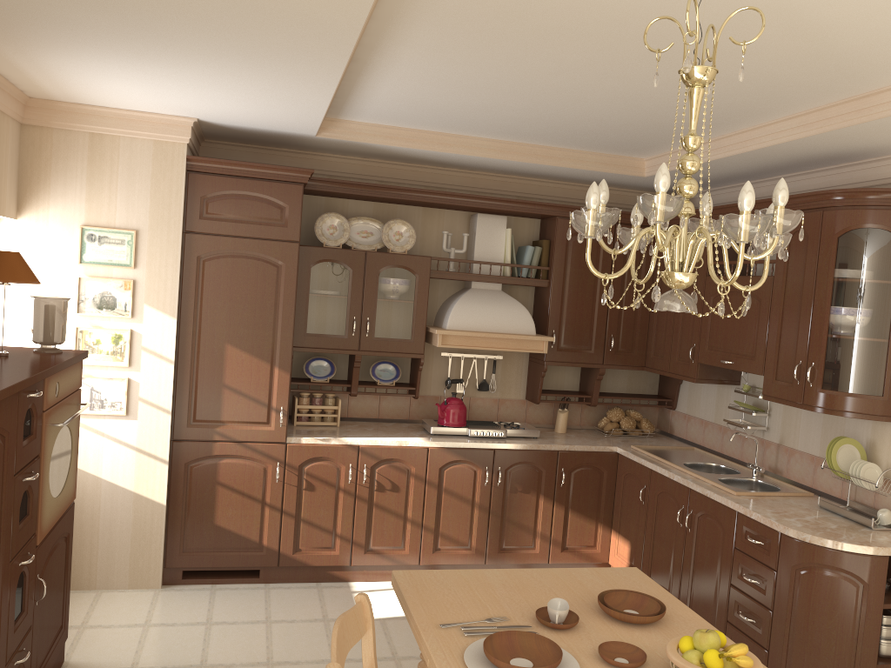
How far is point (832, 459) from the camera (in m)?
3.593
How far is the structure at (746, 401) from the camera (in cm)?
442.3
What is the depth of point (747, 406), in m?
4.353
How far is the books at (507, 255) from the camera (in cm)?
500.2
